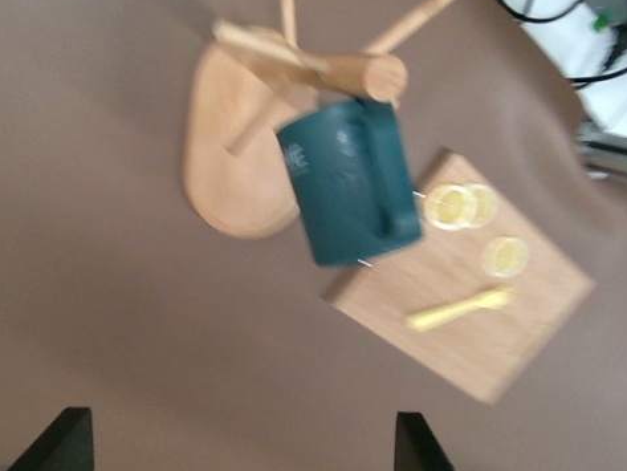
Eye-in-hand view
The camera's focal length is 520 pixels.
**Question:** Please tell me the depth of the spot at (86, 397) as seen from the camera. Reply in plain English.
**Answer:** The spot at (86, 397) lies at roughly 23.3 in from the camera.

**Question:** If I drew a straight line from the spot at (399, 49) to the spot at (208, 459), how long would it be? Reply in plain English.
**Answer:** A straight line from the spot at (399, 49) to the spot at (208, 459) would be 22.5 in long.

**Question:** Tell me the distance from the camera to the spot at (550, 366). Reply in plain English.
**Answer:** From the look of it, the spot at (550, 366) is 32.9 in from the camera.

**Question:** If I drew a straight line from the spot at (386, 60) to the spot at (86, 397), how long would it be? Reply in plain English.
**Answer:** The distance separating the spot at (386, 60) and the spot at (86, 397) is roughly 20.7 in.

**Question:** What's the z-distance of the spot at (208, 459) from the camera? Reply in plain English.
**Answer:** The spot at (208, 459) appears at a camera distance of 26.8 in.

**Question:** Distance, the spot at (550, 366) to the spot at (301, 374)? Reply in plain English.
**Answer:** The Euclidean distance from the spot at (550, 366) to the spot at (301, 374) measures 16.6 in.

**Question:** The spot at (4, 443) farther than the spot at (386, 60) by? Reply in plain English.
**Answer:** The additional distance from the camera to the spot at (4, 443), beyond the spot at (386, 60), is 11.8 in.

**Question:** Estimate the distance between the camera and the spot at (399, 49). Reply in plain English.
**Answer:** The camera depth at the spot at (399, 49) is 23.0 in.

